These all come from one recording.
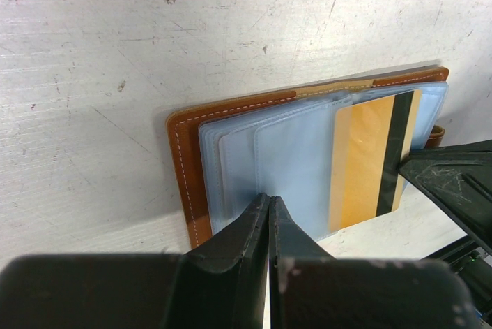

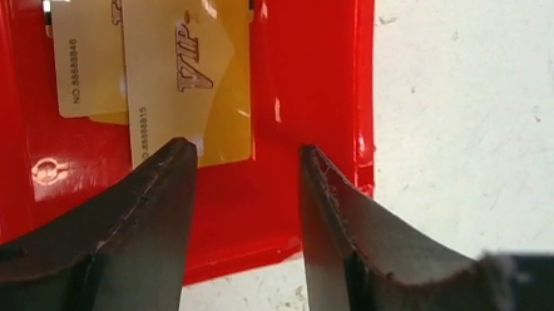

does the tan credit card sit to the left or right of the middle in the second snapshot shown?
left
